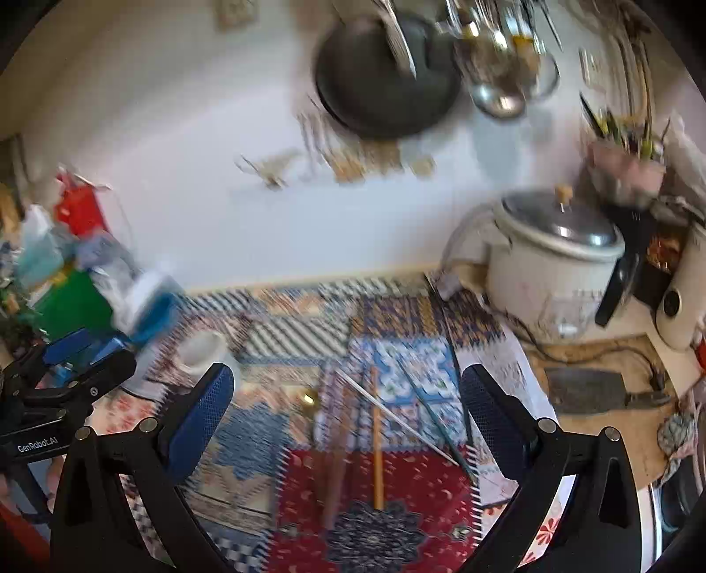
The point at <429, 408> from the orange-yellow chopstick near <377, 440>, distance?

8.7 centimetres

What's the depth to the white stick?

34.2 centimetres

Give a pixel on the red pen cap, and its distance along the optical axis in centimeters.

Not in this picture

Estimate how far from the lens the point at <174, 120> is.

39.1 centimetres

